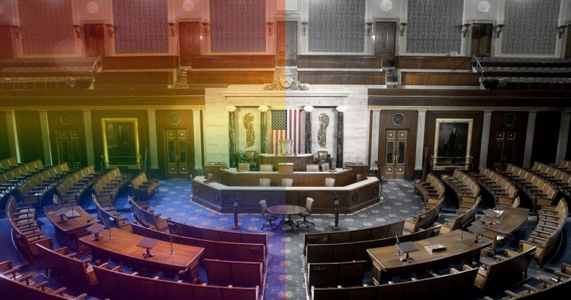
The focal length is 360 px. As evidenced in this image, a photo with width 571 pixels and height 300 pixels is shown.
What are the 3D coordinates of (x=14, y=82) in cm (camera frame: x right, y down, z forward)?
(-1163, -289, 1538)

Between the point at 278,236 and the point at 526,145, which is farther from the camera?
the point at 526,145

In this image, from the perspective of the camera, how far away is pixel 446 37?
17078 mm

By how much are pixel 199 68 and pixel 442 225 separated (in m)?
12.2

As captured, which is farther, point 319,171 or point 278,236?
point 319,171

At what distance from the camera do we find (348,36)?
17.0m

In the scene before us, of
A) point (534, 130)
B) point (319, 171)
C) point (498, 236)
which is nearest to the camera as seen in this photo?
point (498, 236)

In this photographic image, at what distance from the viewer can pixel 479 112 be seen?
15117mm

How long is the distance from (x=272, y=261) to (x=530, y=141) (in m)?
13.4

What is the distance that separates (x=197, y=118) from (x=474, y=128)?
11821 millimetres

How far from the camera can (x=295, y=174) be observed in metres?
12.1

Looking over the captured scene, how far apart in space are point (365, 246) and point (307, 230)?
9.34 feet

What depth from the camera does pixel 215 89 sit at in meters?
15.2

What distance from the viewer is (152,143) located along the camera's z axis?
15633 millimetres

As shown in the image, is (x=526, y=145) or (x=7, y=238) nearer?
(x=7, y=238)

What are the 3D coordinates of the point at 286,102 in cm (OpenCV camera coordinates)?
(5, -198, 1505)

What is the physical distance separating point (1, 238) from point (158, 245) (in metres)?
4.99

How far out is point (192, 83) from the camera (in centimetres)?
1555

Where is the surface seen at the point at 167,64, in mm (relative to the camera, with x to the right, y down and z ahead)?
(-5441, -3943, 16562)

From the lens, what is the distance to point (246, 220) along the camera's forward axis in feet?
34.4

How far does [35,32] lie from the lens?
17250 millimetres

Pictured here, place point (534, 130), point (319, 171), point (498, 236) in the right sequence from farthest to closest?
point (534, 130) → point (319, 171) → point (498, 236)

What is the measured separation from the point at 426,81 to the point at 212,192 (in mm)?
9914
